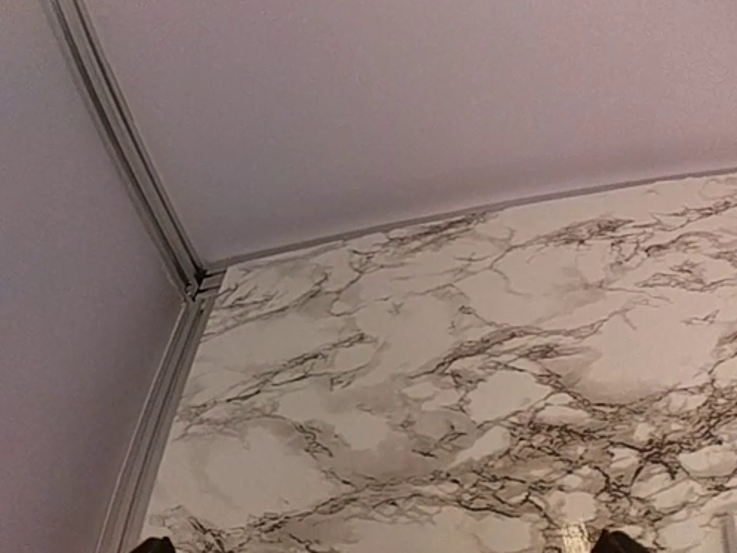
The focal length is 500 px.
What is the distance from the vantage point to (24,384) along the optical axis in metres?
0.323

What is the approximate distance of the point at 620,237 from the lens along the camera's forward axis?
16.92 inches

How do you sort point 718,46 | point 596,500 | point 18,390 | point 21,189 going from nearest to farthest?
point 596,500 < point 18,390 < point 21,189 < point 718,46

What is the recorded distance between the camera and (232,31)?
451mm

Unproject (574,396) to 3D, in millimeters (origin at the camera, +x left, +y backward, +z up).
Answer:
(-139, -311, -80)

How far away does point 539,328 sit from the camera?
14.55 inches

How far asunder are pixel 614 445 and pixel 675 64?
0.424 metres

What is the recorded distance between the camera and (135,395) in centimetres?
46.4

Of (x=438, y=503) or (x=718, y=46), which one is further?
(x=718, y=46)

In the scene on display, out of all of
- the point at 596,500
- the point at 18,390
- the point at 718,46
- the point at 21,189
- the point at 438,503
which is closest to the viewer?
the point at 596,500

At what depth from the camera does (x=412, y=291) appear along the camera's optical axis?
0.443m

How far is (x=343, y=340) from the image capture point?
16.33 inches

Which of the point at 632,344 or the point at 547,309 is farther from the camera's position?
the point at 547,309

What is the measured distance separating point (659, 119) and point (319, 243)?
41.4cm

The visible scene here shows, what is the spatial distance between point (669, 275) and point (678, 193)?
148 millimetres

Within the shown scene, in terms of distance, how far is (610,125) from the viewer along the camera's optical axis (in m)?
0.495

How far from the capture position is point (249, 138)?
520 mm

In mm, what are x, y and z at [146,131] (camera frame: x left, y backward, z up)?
(250, -513, 166)

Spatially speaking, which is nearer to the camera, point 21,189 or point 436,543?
point 436,543

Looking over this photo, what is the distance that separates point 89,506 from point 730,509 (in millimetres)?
472

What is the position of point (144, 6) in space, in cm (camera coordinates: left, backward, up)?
(22.8, -43.0, 27.8)

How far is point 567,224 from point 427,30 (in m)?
0.235

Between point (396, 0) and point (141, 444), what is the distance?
1.550 ft
